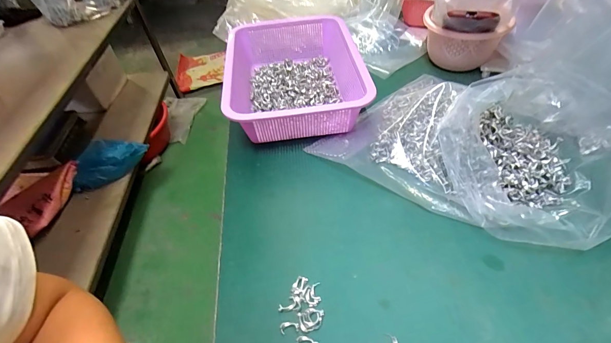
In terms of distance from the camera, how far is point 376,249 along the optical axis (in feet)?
1.235

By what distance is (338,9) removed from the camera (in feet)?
2.339

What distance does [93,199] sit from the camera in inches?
44.04

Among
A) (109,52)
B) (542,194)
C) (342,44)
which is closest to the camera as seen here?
(542,194)

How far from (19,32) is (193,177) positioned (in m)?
0.829

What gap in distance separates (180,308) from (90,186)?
540mm

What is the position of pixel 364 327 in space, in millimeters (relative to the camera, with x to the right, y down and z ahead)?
(59, 158, 321)

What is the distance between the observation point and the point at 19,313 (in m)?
0.243

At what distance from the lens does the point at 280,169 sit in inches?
18.70

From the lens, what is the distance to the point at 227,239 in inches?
15.73

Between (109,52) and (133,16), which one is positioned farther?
(133,16)

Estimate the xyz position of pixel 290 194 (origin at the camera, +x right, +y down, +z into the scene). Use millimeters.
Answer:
(-21, 33, 441)

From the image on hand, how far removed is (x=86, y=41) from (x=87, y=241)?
0.699 meters

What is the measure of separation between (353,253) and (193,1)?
2734mm

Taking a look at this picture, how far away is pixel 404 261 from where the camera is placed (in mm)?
364

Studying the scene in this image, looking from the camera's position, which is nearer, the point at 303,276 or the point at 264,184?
the point at 303,276

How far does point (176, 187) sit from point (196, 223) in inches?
8.84

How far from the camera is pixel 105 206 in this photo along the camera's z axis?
3.652ft

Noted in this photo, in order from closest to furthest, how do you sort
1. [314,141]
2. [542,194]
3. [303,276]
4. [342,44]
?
[303,276] → [542,194] → [314,141] → [342,44]

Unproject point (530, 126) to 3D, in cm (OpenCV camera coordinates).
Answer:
(31.9, -6.4, 45.6)

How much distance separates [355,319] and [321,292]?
44mm

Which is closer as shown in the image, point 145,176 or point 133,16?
point 145,176

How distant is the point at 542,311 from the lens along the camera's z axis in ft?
1.060
